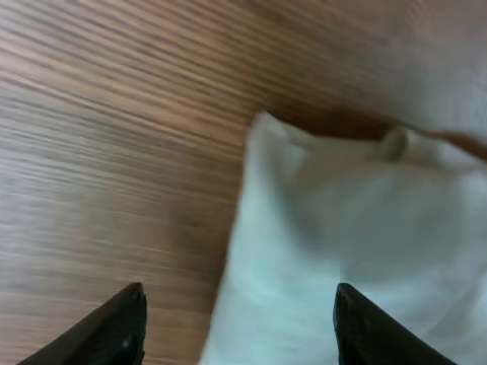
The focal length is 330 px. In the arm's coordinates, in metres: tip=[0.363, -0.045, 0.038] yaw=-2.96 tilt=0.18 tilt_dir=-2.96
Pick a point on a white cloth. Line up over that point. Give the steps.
White cloth: pixel (354, 204)
Spot straight below the gripper: (220, 210)
Gap right in the image: about 0.056 m
Gap up in the image: about 0.003 m
Image right, in the arm's axes = (cos(yaw), sin(yaw)) = (cos(-2.96), sin(-2.96)) = (-0.984, -0.181)
Image up, in the arm's axes = (-sin(yaw), cos(yaw)) = (0.181, -0.984)
Move = gap right * image right + gap up * image up = 0.056 * (-0.984, -0.181) + 0.003 * (0.181, -0.984) = (-0.055, -0.013) m
New position = tip + move = (0.363, -0.045) + (-0.055, -0.013) = (0.308, -0.058) m
Distance to move = sqrt((-0.055)^2 + (-0.013)^2) = 0.057 m
Lined up before moving (within 0.02 m)? 0.057 >= 0.02, so no
